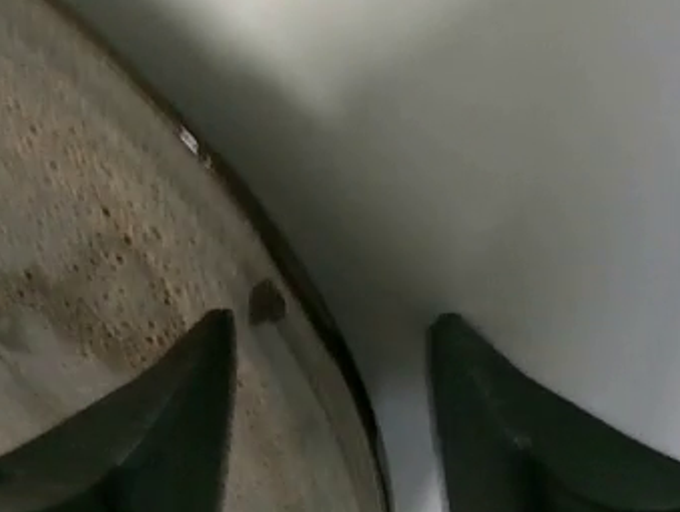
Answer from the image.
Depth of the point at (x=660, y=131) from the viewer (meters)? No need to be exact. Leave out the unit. 0.11
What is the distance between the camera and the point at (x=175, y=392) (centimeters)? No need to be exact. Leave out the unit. 10
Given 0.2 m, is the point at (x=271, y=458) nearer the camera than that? Yes
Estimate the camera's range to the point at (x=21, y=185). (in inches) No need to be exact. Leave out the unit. 6
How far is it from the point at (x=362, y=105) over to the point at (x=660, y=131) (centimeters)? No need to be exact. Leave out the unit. 4
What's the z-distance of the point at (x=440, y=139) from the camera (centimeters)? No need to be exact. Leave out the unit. 12
